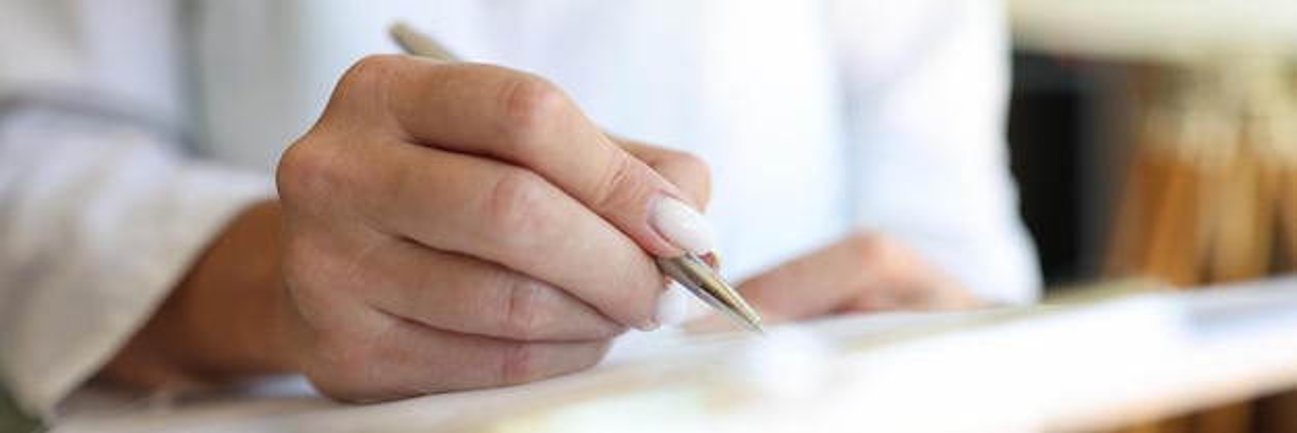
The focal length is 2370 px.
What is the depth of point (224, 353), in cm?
71.8
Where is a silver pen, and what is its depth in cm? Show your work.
Position in the image: (672, 268)
Edge pixels: (398, 23), (763, 330)
Size in pixels = √((763 − 398)² + (330 − 23)²) = 477 px
Physical size ≈ 11.5 cm
Distance from the camera = focal length × physical size / size in pixels = 2370 × 11.5 / 477 = 57.1 cm
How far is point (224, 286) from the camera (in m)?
0.707
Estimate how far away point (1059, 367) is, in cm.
56.5
